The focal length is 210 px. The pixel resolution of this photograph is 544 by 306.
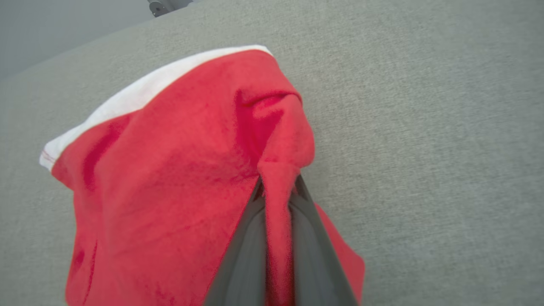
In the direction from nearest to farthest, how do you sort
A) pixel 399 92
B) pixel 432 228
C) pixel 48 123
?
pixel 432 228
pixel 399 92
pixel 48 123

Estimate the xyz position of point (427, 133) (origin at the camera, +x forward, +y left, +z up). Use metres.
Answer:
(0.141, -0.108, 0.013)

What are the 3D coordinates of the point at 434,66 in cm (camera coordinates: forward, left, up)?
(15.7, -12.7, 6.6)

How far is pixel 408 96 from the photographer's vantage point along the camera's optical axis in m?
0.152

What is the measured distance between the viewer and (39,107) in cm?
21.0

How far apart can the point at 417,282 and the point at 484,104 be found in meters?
0.132

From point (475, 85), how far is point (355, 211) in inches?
5.23

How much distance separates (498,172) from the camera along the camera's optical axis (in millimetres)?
128

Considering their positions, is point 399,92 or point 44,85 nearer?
point 399,92

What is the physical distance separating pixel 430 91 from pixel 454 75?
0.083 ft

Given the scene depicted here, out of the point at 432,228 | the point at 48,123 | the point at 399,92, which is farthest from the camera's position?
the point at 48,123

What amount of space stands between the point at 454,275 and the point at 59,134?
0.328 meters

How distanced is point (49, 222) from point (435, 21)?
36.5cm

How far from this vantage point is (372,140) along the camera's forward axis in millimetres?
144

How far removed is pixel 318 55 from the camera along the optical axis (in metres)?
0.174

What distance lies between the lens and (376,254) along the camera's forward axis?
123 mm

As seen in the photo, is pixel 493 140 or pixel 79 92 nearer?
pixel 493 140

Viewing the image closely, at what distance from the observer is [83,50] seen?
0.768 feet

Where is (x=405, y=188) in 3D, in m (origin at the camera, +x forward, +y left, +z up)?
(0.132, -0.086, -0.024)

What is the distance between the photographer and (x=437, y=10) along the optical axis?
175 mm

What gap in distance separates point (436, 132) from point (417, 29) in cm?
9.5

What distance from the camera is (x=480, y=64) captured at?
0.153 m

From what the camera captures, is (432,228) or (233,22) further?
(233,22)
